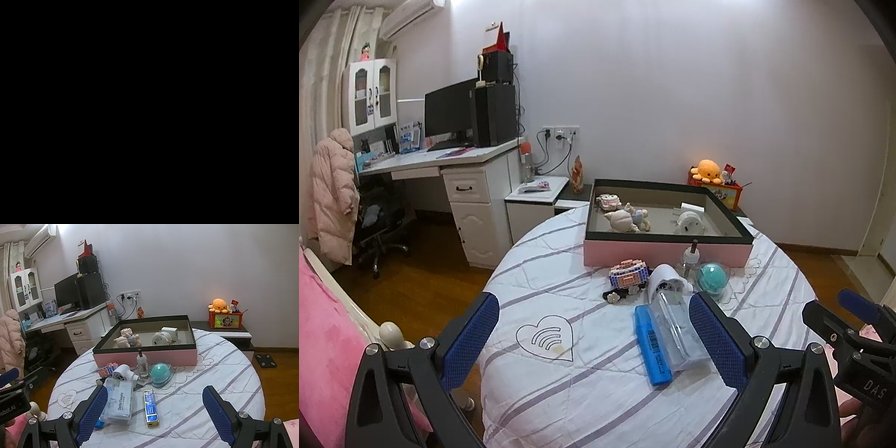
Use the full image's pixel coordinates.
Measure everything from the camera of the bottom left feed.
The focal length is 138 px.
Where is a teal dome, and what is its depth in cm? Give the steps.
Location: (161, 374)
Opposite edges: (151, 381), (170, 366)
Size in the image = √((170 − 151)² + (381 − 366)²) = 24 px
Real size ≈ 5.4 cm
Depth = focal length × real size ÷ size in the image = 138 × 5.4 ÷ 24 = 31.1 cm
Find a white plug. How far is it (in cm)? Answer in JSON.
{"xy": [123, 373], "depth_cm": 27.7}
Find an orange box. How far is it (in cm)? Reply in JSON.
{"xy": [224, 319], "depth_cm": 114.7}
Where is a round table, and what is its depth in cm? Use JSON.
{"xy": [179, 443], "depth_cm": 17.2}
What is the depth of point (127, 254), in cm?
118.5
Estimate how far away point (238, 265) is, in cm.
99.7
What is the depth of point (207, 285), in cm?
121.1
